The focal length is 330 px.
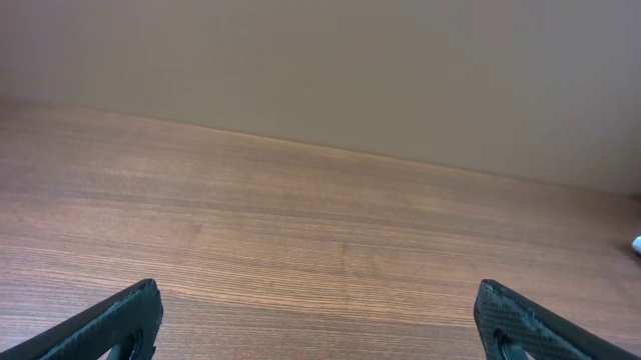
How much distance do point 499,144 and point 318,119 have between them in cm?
36.1

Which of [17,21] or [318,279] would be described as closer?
[318,279]

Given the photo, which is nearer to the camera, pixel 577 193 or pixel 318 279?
pixel 318 279

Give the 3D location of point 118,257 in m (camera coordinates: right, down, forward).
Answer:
(-0.191, 0.072, 0.304)

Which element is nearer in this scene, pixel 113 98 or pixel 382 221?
pixel 382 221

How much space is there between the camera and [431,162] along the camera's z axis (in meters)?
0.654

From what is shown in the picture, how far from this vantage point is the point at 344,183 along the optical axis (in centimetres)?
51.3

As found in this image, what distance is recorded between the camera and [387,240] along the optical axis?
1.344 ft

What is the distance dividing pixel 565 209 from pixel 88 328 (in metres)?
0.730

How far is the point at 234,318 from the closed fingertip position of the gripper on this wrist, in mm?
210

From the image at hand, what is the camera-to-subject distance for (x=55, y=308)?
25.0cm

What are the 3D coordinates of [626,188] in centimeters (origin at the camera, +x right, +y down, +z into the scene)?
(67.6, 1.6, 71.2)

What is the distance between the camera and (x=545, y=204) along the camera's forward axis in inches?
23.48

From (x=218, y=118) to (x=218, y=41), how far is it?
13.2cm

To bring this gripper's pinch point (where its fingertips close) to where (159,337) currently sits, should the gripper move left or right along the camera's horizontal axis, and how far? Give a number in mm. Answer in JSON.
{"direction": "left", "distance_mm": 123}

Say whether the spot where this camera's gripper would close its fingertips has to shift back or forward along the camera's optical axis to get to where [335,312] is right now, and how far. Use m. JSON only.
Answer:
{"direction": "forward", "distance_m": 0.205}

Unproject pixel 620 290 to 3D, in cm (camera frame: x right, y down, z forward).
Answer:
(38.8, 14.2, 41.8)

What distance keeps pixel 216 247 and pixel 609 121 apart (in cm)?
74.8

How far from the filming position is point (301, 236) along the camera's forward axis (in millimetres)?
385

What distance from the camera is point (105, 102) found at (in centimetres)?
56.1

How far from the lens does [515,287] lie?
381 mm

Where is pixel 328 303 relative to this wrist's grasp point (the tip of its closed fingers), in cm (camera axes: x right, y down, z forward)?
(0.7, 8.3, 21.3)

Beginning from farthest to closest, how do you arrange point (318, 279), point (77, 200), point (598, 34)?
point (598, 34)
point (77, 200)
point (318, 279)

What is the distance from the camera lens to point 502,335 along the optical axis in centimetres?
8.2

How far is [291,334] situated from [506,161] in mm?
584

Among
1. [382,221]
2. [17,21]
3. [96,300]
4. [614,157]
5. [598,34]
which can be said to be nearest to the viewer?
[96,300]

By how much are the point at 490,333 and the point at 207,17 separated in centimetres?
55.0
